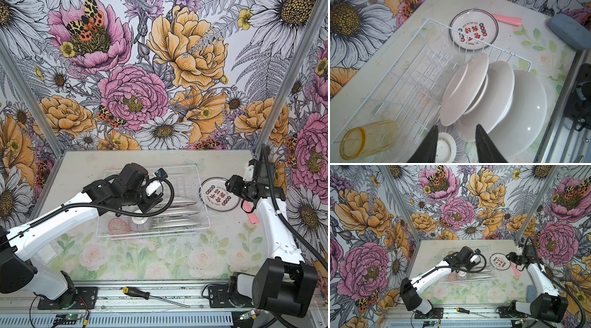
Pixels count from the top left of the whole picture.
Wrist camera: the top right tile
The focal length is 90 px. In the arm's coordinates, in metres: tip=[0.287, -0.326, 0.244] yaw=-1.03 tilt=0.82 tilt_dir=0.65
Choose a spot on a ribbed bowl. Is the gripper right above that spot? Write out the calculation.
Ribbed bowl: pixel (445, 149)
Spot straight below the gripper: (464, 119)
Error right in the image ≈ -0.043 m
Error up in the image ≈ -0.058 m
Image right, in the arm's axes = (cos(yaw), sin(yaw)) = (cos(-1.03), sin(-1.03)) = (0.515, -0.857)
Image up, in the arm's axes = (-sin(yaw), cos(yaw)) = (0.857, 0.515)
Move = error right × image right + error up × image up = -0.043 × (0.515, -0.857) + (-0.058) × (0.857, 0.515) = (-0.072, 0.007) m
Target = tip + move = (0.287, -0.326) + (-0.072, 0.007) = (0.215, -0.319) m
Length of the move = √((-0.072)² + 0.007²) = 0.072 m
Lined up (within 0.02 m)? 0.072 ≥ 0.02, so no
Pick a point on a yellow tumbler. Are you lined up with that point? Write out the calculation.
Yellow tumbler: pixel (368, 139)
Spot straight below the gripper: (464, 119)
Error right in the image ≈ -0.222 m
Error up in the image ≈ -0.036 m
Image right, in the arm's axes = (cos(yaw), sin(yaw)) = (cos(-1.03), sin(-1.03)) = (0.515, -0.857)
Image up, in the arm's axes = (-sin(yaw), cos(yaw)) = (0.857, 0.515)
Move = error right × image right + error up × image up = -0.222 × (0.515, -0.857) + (-0.036) × (0.857, 0.515) = (-0.145, 0.172) m
Target = tip + move = (0.287, -0.326) + (-0.145, 0.172) = (0.142, -0.154) m
Length of the move = √((-0.145)² + 0.172²) = 0.225 m
Lined up (within 0.02 m)? 0.225 ≥ 0.02, so no
